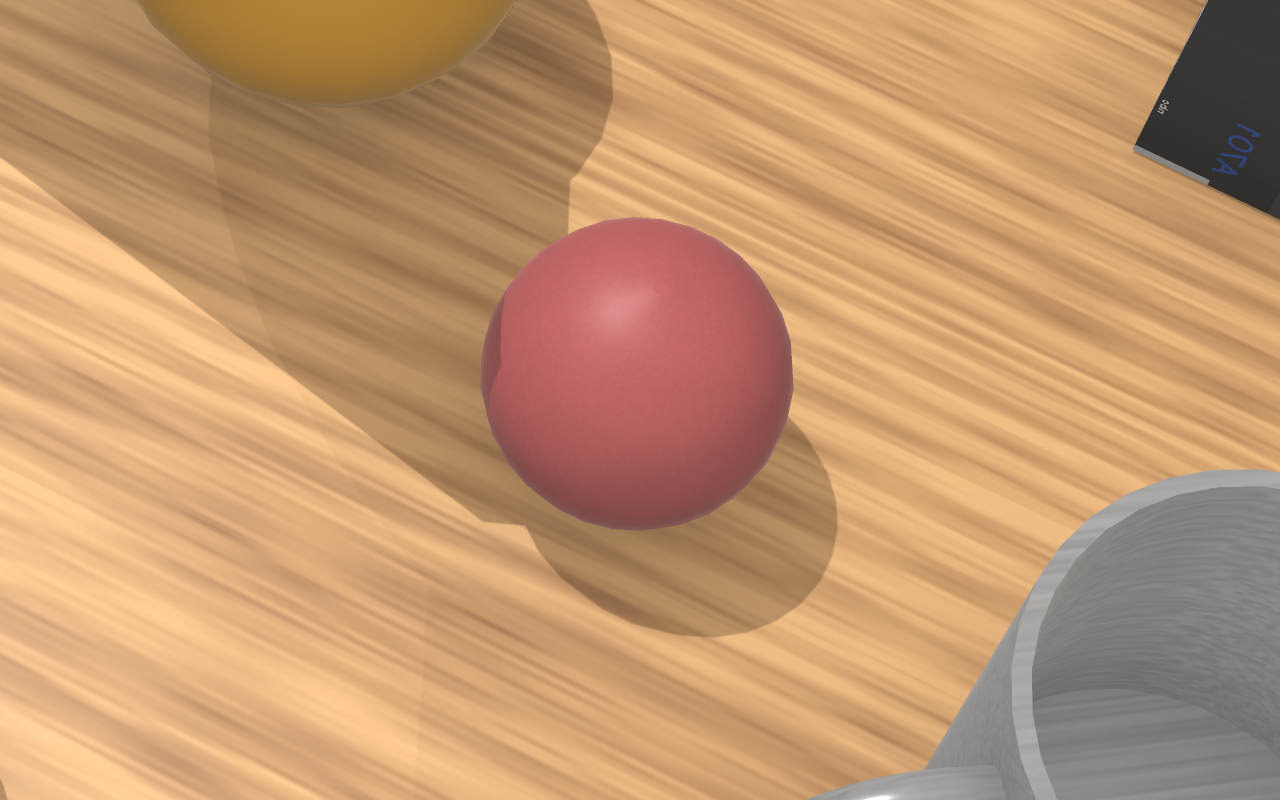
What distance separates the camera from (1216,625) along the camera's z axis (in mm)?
442

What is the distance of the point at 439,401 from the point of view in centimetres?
48.0

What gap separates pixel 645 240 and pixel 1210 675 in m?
0.122

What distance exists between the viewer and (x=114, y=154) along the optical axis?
497 millimetres

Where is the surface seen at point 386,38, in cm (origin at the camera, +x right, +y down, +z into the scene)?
(-4.4, -6.3, 46.7)

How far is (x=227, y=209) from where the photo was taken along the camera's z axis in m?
0.495

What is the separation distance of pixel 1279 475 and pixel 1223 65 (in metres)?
0.124

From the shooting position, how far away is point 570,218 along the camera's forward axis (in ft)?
1.657

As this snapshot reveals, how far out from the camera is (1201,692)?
1.515ft

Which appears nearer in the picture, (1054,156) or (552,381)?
(552,381)

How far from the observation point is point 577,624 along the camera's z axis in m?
0.461

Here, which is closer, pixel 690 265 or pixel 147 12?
pixel 690 265

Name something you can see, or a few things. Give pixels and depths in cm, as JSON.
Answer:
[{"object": "ball", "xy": [637, 374], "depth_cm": 43.1}]

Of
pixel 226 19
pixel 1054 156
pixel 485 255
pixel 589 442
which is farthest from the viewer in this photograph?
pixel 1054 156

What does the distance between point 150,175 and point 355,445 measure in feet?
0.223

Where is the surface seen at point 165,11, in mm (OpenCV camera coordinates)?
(-84, -69, 473)

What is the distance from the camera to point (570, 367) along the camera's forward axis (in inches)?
17.04

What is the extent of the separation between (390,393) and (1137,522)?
14.3 cm
